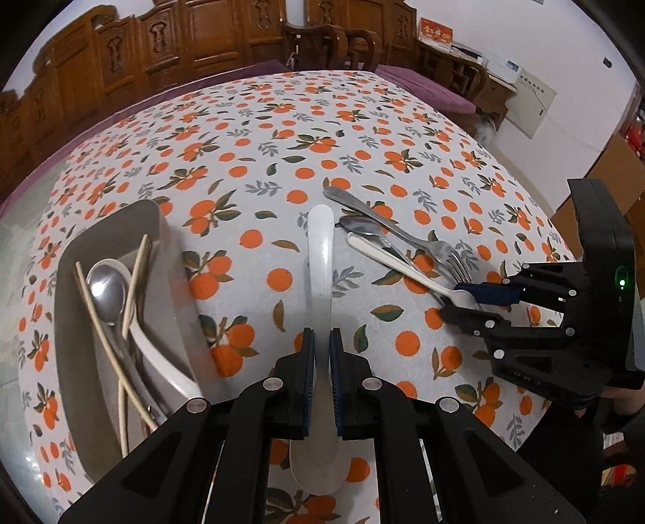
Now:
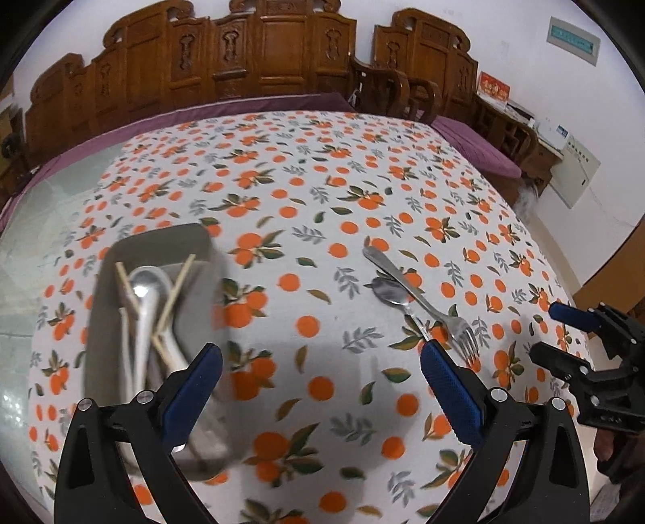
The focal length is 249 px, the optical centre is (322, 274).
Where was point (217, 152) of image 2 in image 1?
[159, 136]
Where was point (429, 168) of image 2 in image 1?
[379, 108]
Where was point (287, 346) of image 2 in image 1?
[262, 306]
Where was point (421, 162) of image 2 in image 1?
[370, 103]
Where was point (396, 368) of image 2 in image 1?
[385, 305]
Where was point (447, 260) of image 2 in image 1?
[414, 189]
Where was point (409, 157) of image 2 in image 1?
[356, 101]
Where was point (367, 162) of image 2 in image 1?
[313, 111]
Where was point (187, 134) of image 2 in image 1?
[126, 129]
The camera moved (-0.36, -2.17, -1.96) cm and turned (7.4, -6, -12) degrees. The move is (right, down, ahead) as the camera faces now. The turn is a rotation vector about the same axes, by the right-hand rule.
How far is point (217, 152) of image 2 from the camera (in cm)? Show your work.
Match in image 1: (159, 136)
Lens distortion: too large to triangulate
Estimated depth ≈ 37.9 cm
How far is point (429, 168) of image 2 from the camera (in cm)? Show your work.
Match in image 1: (379, 108)
Lens distortion: too large to triangulate
Estimated depth ≈ 42.5 cm
